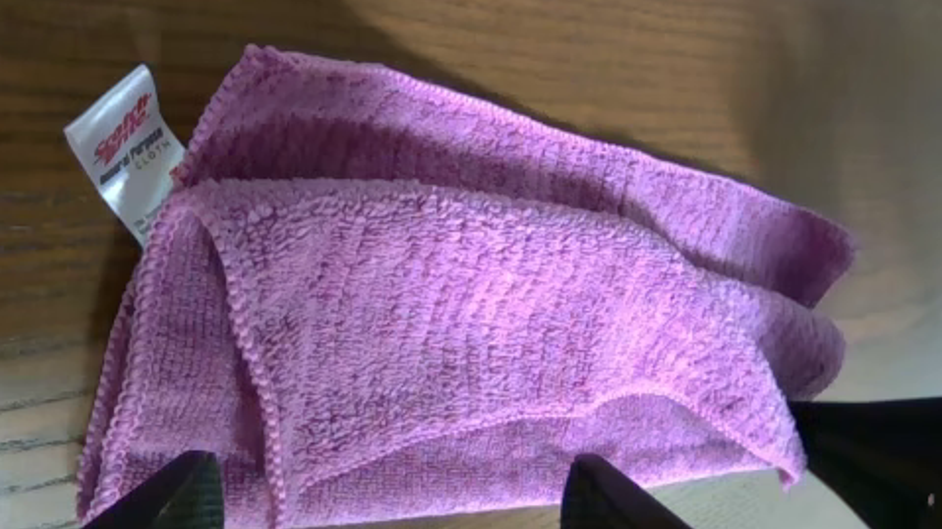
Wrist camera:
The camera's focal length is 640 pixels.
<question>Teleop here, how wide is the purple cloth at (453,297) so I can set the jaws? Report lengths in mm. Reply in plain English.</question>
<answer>120 mm or so.</answer>
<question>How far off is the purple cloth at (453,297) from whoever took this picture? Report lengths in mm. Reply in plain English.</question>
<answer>Maybe 167 mm.</answer>
